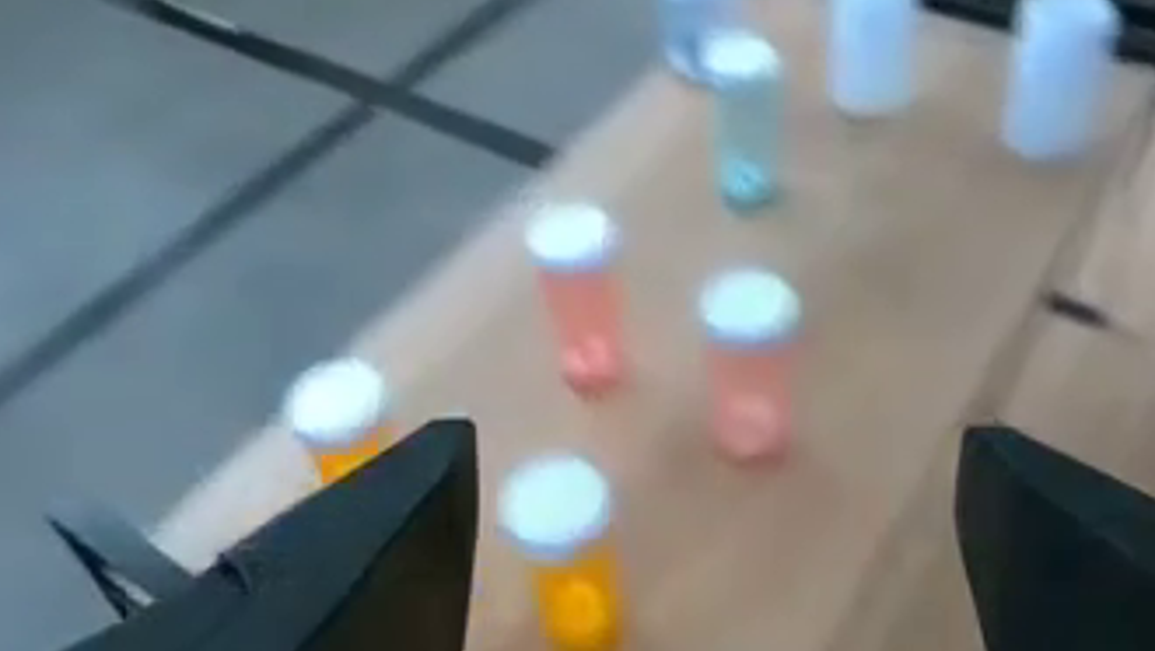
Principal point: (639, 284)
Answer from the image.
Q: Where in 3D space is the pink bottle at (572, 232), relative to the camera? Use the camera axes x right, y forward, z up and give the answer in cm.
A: (-2.0, 34.7, 1.5)
